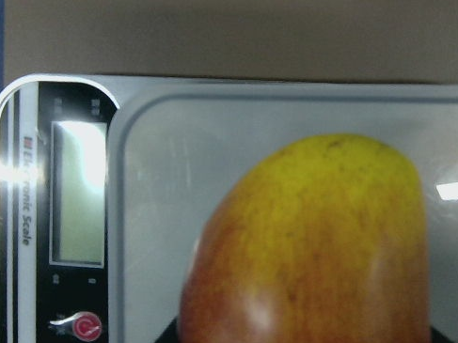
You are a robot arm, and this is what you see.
To center on the scale at (x=112, y=168), the arm must translate left.
The up/down move of the end effector in its own frame that lines it up with the scale at (x=112, y=168) is fifty-three millimetres up.
